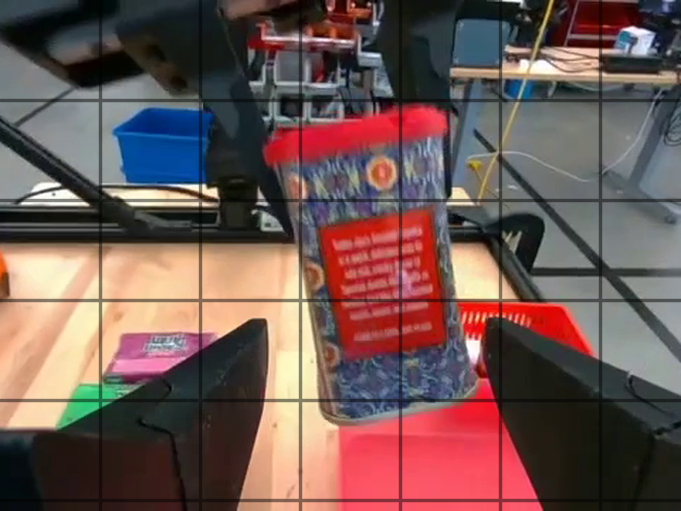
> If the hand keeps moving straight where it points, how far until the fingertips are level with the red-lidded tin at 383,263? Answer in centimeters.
1.4
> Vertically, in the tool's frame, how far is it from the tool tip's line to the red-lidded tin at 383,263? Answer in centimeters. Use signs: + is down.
-1.3
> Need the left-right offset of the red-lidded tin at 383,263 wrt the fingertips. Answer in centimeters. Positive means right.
0.3
